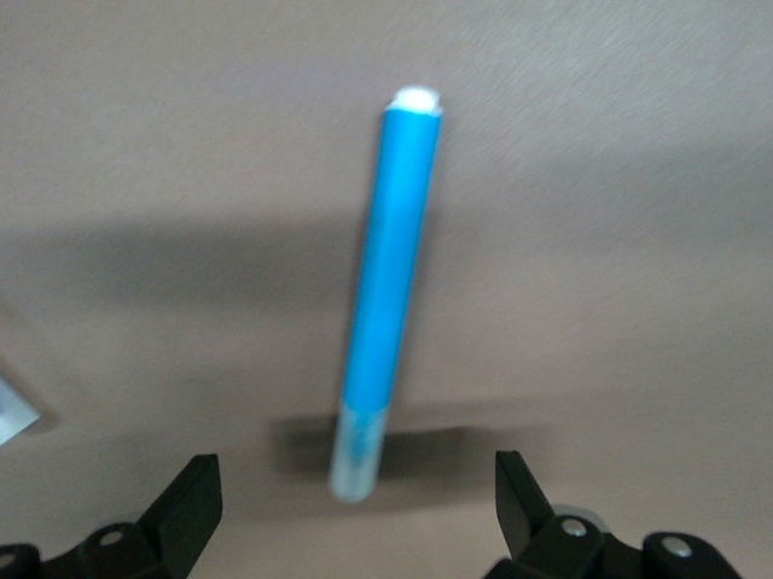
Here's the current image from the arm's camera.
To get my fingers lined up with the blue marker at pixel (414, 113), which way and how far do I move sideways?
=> right: 0.7in
